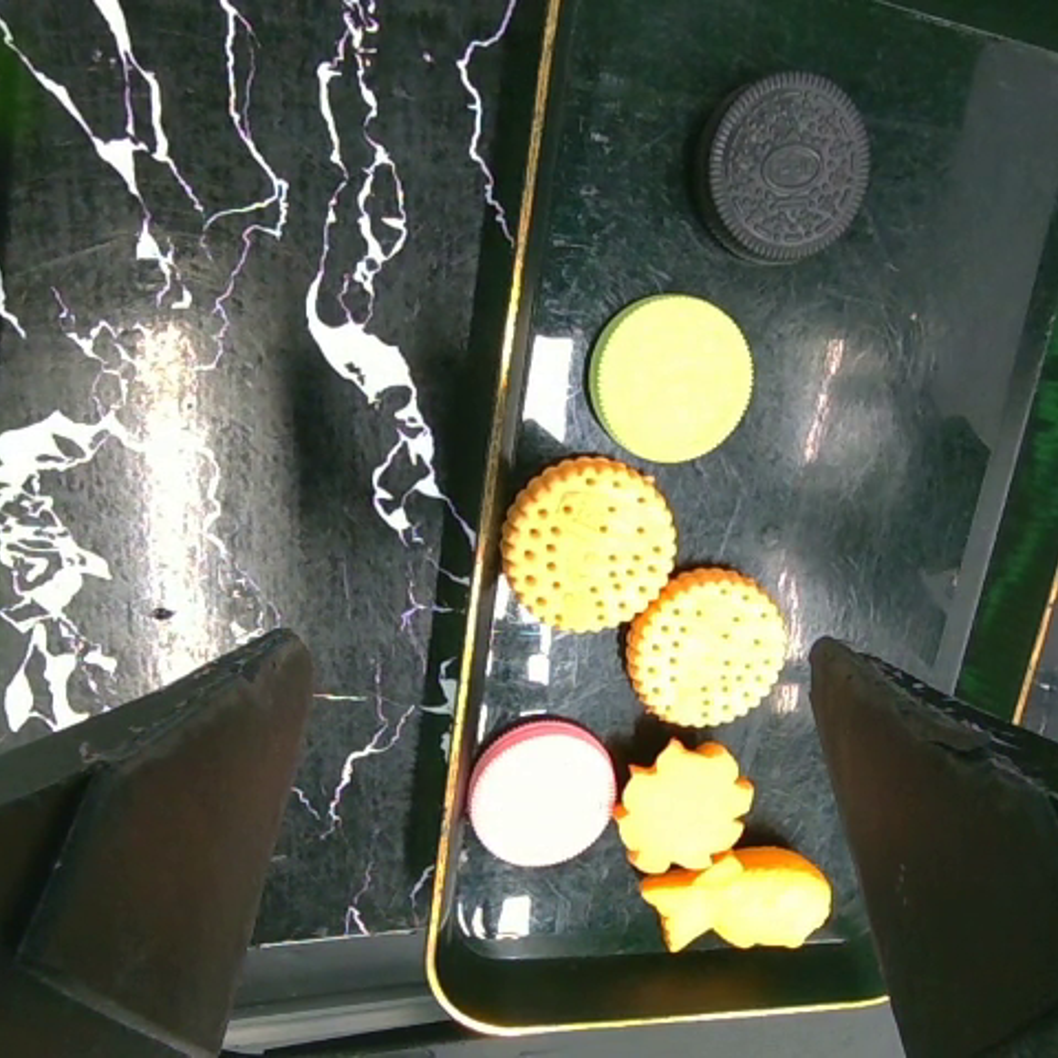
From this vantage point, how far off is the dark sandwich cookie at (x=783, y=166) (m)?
Looks like 0.217 m.

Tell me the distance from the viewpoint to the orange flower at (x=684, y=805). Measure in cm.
25.7 cm, roughly.

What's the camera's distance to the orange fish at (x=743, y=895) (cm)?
Approximately 27.0 cm.

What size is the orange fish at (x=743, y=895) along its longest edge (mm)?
Somewhere around 62 mm.

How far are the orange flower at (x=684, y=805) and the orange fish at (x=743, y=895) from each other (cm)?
Close to 4.1 cm.

